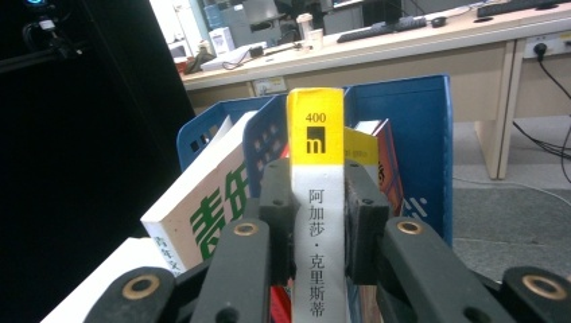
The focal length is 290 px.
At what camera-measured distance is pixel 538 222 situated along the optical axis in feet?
3.895

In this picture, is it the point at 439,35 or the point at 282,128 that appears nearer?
the point at 282,128

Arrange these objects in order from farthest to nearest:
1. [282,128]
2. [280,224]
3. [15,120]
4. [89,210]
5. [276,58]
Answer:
[276,58]
[89,210]
[15,120]
[282,128]
[280,224]

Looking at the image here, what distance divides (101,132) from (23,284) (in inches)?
27.33

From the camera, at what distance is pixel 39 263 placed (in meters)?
1.201

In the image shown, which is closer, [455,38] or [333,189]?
[333,189]

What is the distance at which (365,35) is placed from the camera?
1.533 metres

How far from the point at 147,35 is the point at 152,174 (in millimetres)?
761

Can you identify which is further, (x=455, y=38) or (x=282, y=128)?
(x=455, y=38)

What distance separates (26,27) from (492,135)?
2077 mm

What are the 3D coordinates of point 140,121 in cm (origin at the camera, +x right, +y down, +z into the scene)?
(-73.0, -20.4, 147.1)

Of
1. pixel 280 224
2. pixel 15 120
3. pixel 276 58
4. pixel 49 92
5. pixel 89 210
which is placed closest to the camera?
pixel 280 224

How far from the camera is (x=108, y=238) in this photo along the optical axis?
146.4 cm

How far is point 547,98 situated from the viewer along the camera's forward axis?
1.189 meters

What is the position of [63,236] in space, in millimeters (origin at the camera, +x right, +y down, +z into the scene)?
(-973, 326, 1275)

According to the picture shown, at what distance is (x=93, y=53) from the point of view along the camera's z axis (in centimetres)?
133.9

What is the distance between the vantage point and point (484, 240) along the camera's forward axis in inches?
46.31

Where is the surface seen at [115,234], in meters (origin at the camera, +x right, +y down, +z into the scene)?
(-0.874, 0.374, 1.493)

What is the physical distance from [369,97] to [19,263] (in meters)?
1.484

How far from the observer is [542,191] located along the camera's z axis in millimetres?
1313

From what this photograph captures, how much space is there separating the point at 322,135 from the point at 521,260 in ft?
4.472

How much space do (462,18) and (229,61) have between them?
1.205m

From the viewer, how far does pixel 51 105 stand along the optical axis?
121.3cm
